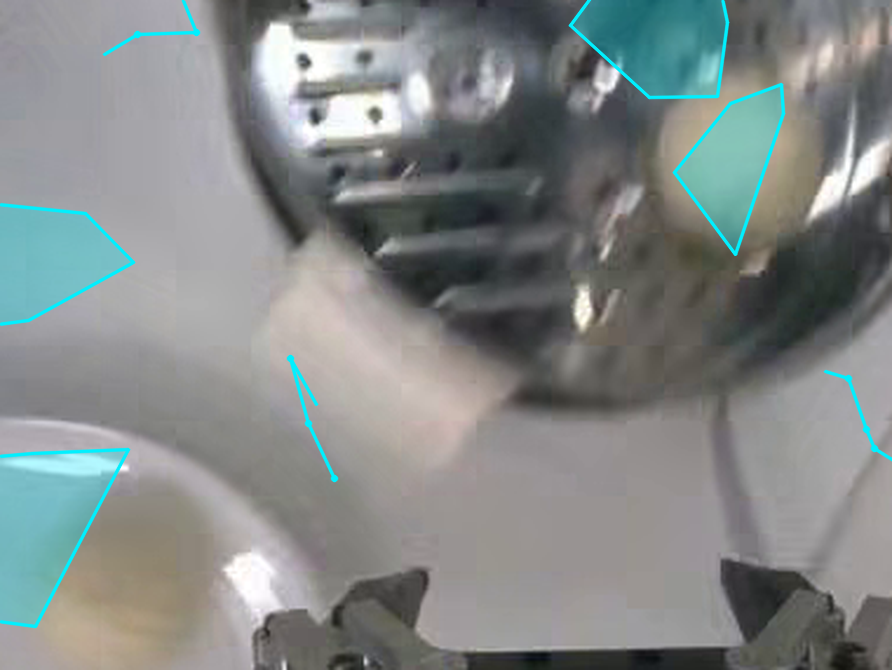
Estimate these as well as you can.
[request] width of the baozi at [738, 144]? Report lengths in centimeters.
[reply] About 6.8 centimeters.
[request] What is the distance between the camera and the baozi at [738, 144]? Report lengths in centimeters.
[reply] About 31.4 centimeters.
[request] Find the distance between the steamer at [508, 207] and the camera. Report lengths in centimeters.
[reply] About 32.4 centimeters.
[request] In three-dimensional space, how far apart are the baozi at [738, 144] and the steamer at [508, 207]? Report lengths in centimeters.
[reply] About 9.7 centimeters.
